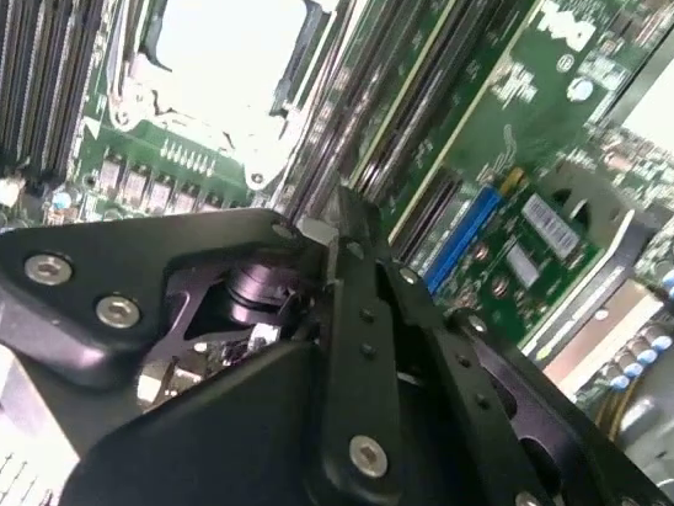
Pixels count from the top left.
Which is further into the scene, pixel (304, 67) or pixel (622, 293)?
Pixel (622, 293) lies farther out.
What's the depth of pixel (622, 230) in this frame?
Approximately 13.2 cm.
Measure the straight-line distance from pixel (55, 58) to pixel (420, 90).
They're about 13.3 cm apart.
